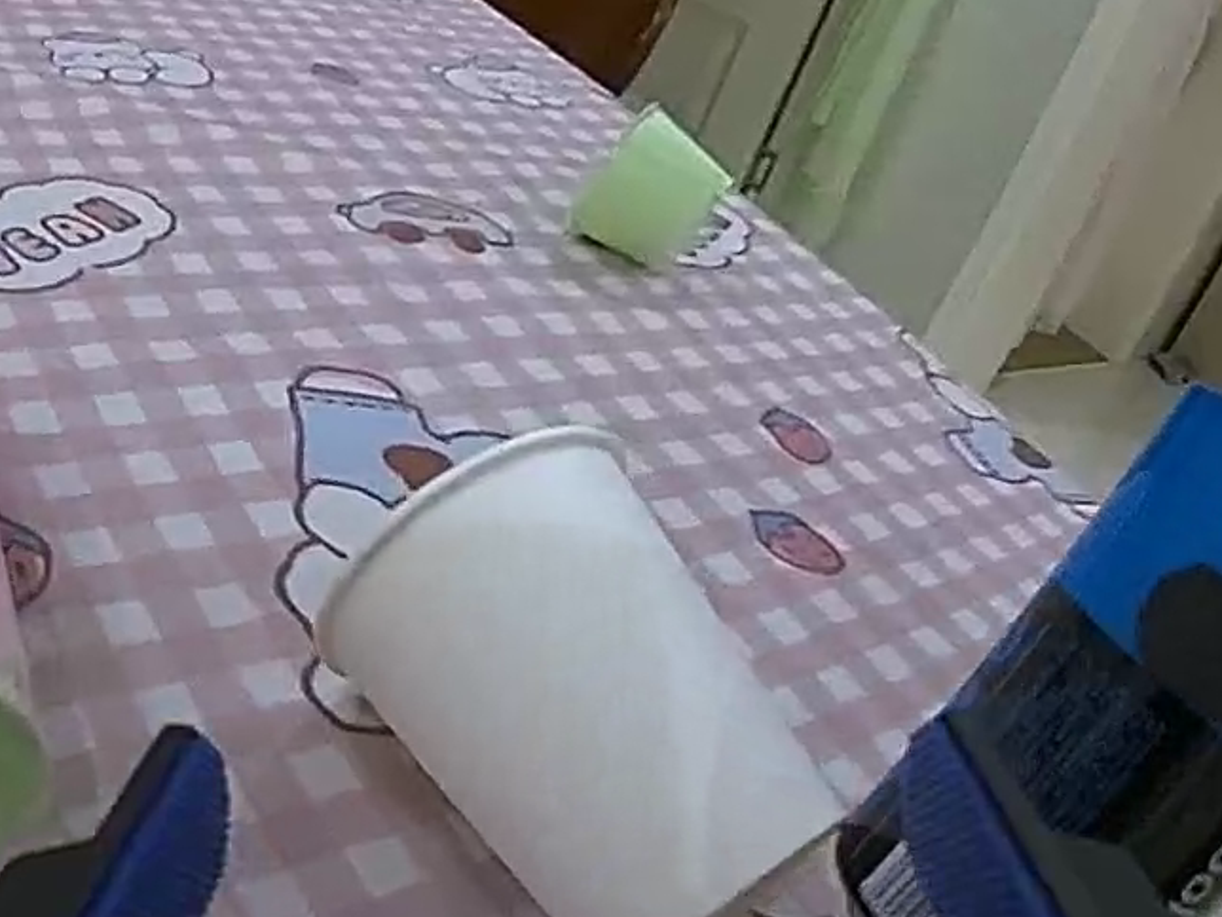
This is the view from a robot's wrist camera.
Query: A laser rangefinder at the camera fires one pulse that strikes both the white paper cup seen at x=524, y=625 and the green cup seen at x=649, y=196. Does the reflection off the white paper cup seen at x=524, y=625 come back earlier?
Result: Yes
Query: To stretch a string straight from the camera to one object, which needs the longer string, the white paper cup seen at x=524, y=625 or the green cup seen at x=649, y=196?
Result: The green cup
